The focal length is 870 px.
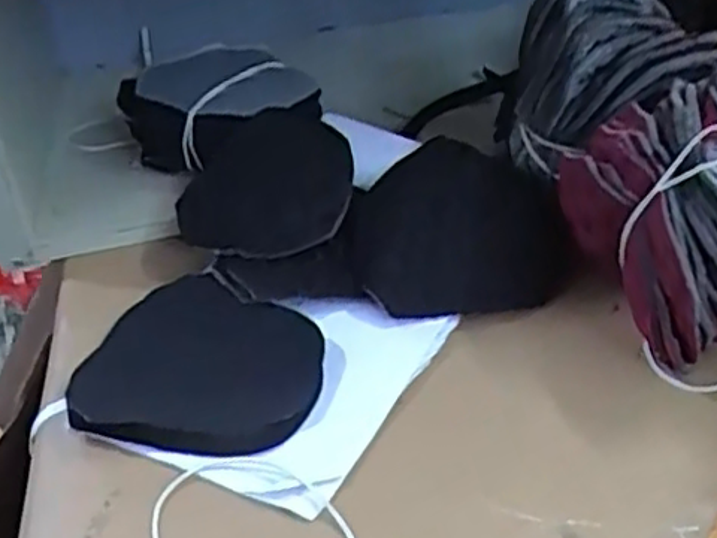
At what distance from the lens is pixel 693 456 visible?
0.334 meters

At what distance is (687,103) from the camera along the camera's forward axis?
1.160 feet

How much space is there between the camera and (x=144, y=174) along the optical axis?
0.559 m

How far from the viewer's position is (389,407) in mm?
373

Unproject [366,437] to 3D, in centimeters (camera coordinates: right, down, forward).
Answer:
(0.3, 7.0, 36.1)

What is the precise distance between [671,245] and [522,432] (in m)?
0.095

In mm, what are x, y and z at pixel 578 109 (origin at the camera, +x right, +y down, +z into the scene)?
(102, -73, 400)

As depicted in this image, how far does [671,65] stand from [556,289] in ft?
0.377

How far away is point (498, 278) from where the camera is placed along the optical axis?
1.368 feet

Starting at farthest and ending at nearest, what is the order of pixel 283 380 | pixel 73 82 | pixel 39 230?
1. pixel 73 82
2. pixel 39 230
3. pixel 283 380

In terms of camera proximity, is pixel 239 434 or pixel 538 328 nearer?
pixel 239 434

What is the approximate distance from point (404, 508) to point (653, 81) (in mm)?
212

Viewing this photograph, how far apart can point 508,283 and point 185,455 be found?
0.169 meters

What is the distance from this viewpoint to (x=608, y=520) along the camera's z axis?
31.4cm

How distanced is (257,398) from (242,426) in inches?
0.56

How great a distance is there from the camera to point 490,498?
32.7 cm

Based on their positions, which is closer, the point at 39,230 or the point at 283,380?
the point at 283,380

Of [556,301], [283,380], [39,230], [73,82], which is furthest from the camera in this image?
[73,82]

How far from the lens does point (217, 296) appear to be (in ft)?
1.385

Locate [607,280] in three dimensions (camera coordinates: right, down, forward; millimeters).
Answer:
(119, 5, 416)

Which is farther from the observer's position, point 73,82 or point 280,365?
point 73,82

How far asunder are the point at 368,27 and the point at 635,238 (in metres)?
0.392

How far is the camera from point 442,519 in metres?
0.322
